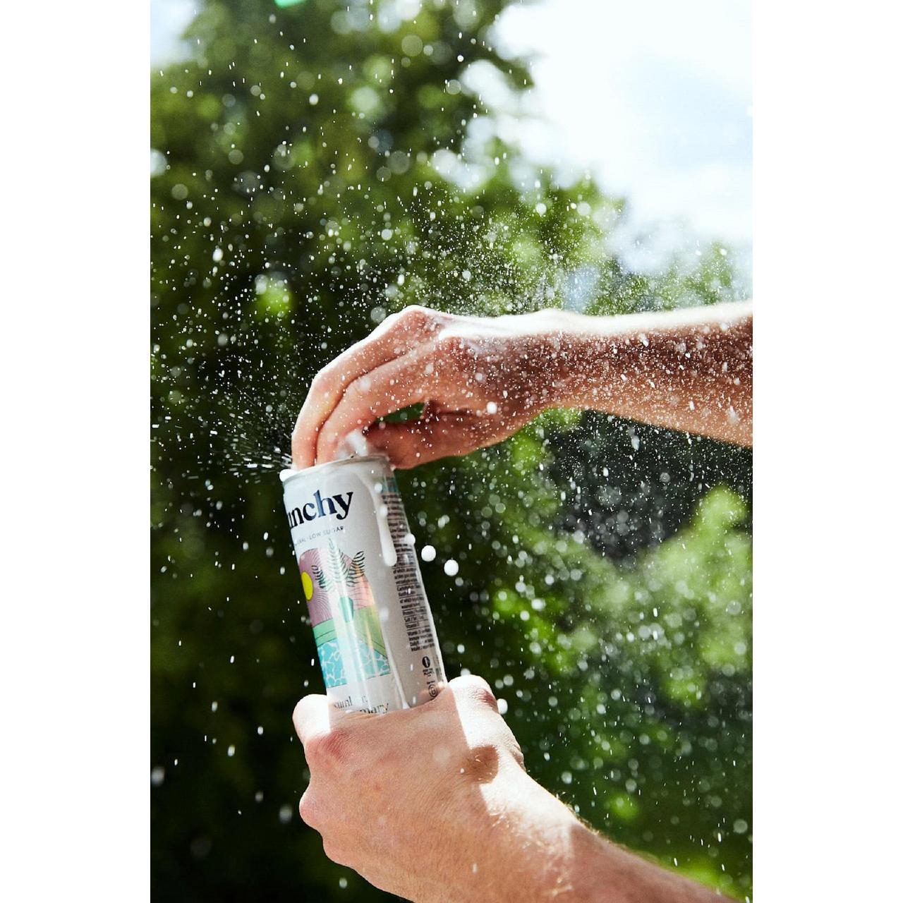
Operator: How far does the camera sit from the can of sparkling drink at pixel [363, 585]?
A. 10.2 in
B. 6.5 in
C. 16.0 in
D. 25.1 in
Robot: D. 25.1 in
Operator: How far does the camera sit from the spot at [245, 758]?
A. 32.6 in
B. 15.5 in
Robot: A. 32.6 in
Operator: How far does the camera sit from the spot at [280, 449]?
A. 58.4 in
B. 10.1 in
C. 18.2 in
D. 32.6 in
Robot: D. 32.6 in
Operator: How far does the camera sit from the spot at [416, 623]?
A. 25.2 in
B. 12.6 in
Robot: A. 25.2 in
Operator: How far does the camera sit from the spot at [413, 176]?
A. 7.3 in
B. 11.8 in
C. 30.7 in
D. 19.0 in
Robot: C. 30.7 in
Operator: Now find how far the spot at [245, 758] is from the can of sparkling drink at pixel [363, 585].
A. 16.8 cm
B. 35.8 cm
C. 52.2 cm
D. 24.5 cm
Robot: D. 24.5 cm
